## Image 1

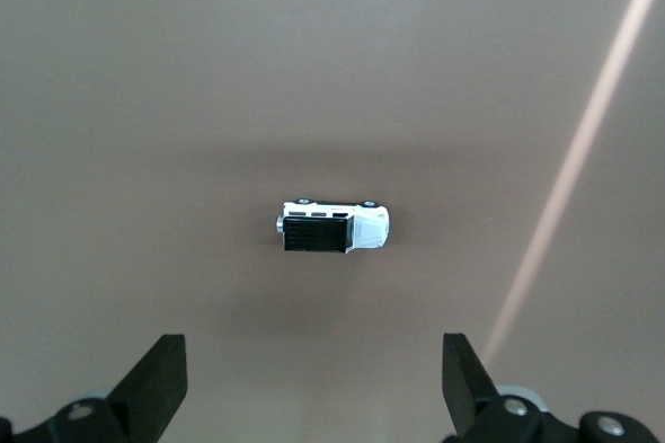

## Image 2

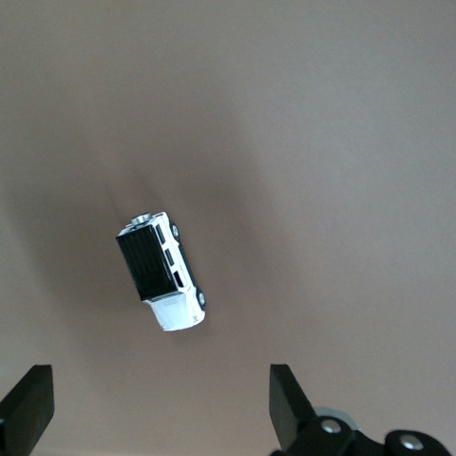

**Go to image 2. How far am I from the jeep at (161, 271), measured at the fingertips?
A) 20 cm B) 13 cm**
A

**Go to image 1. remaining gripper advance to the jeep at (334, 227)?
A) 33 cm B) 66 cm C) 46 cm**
A

